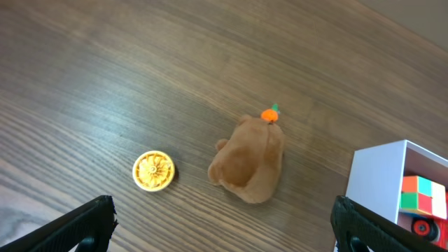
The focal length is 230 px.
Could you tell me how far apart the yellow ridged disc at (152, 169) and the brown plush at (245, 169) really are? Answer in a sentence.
A straight line from the yellow ridged disc at (152, 169) to the brown plush at (245, 169) would be 4.6in long.
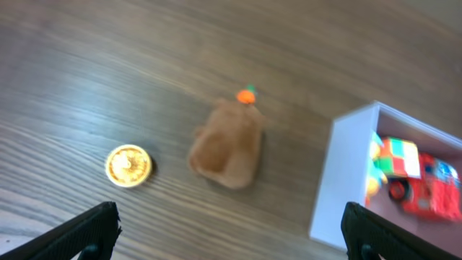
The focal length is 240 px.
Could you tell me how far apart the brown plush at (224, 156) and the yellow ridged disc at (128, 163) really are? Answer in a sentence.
A straight line from the brown plush at (224, 156) to the yellow ridged disc at (128, 163) would be 4.7in long.
